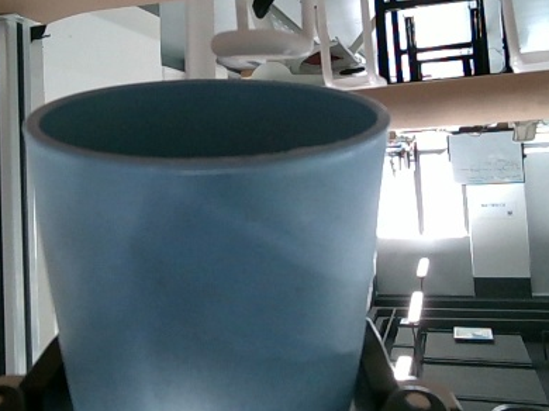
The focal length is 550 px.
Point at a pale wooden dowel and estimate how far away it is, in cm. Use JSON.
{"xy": [546, 92], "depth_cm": 14.4}
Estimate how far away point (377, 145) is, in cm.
10.4
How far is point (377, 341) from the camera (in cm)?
13.8
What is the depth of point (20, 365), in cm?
60.0
